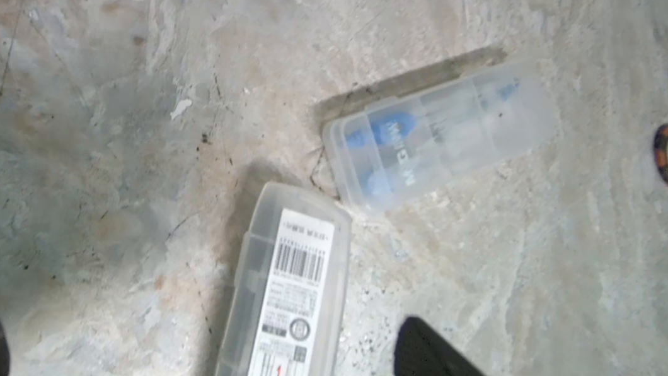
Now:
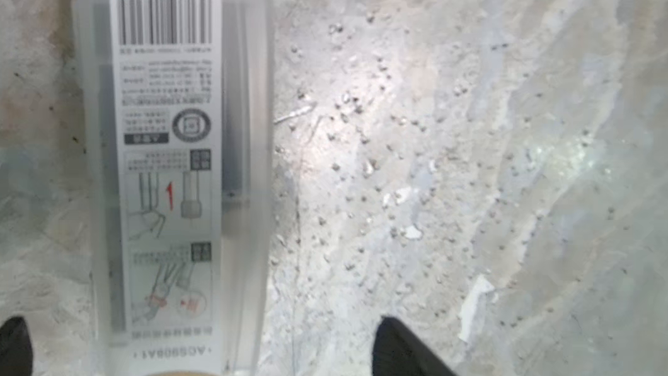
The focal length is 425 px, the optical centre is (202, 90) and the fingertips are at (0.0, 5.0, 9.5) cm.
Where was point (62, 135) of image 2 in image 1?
[199, 314]
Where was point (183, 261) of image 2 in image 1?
out of view
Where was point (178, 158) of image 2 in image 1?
[288, 349]
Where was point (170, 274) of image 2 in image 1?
out of view
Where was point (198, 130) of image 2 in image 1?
[302, 334]
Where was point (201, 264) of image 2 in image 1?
out of view
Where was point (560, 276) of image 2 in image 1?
out of view
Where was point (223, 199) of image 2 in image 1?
out of view
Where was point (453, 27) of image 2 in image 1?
[425, 309]
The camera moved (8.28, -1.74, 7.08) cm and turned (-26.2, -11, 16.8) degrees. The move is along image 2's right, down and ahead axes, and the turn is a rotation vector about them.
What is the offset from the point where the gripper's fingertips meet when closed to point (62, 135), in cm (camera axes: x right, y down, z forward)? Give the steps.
Match in image 1: (199, 314)
Lens distortion: small
Corrected for the turn = (199, 314) rotated by (26.2, 11, -16.8) degrees = (310, 87)
Parallax in x = 310 − 62 = 248 px
Pixels from centre = 310 − 202 = 108 px
Depth = (focal length × move right − pixels from centre × move ahead) ÷ parallax = (425 × 8.28 − 108 × 7.08) ÷ 248 = (3519 − 764.64) ÷ 248 = 2754.36 ÷ 248 = 11.1 cm
Right of the camera = (x − centre x) × depth ÷ focal length = (62 − 202) × 11.1 ÷ 425 = -3.7 cm
Down from the camera = (y − centre y) × depth ÷ focal length = (135 − 90) × 11.1 ÷ 425 = 1.2 cm
From the fingertips = (right, down, depth) − fingertips = (-3.7, 1.2, 11.1) − (0.0, 5.0, 9.5) = (-3.7, -3.8, 1.6) cm
Would the fingertips close on that exact spot? no
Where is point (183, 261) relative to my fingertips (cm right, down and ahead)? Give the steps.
Match in image 1: out of view, so can't triangulate
Depth ≈ 10.2 cm
Right of the camera ≈ -0.4 cm
Down from the camera ≈ 3.8 cm
From the fingertips = (right, down, depth) − fingertips = (-0.4, 3.8, 10.2) − (0.0, 5.0, 9.5) = (-0.4, -1.2, 0.7) cm
Would the fingertips close on that exact spot? maybe
